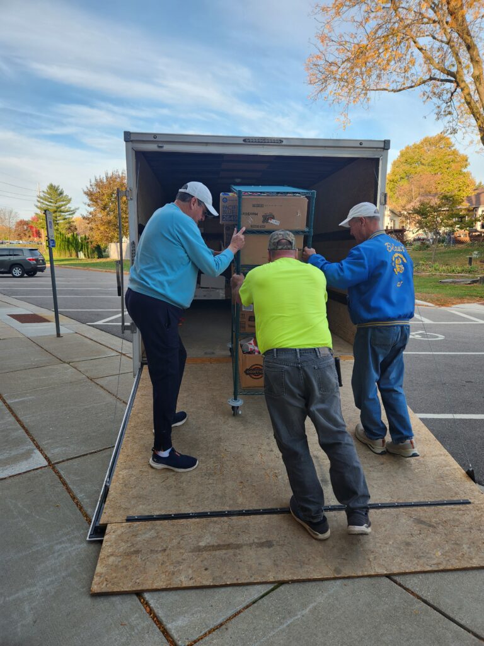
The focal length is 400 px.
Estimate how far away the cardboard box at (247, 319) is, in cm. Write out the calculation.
Endpoints: (247, 306), (247, 333)
Real span: about 28.1 cm
Apparent span = 333 - 306 = 27 px
Distance = focal length * real span / apparent span = 400 * 28.1 / 27 = 416.3 cm
